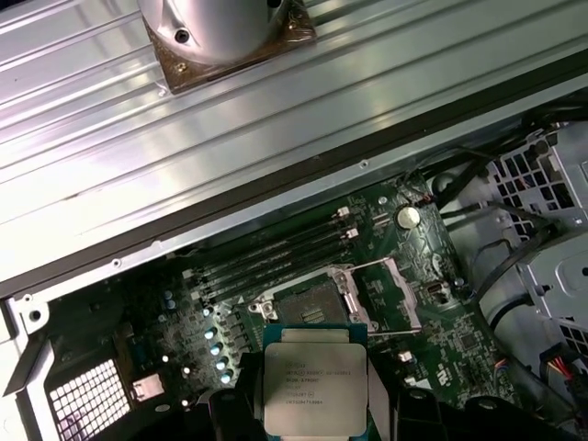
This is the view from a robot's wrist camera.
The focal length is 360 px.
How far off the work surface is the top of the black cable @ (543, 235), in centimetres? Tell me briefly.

It reaches 9.6 centimetres.

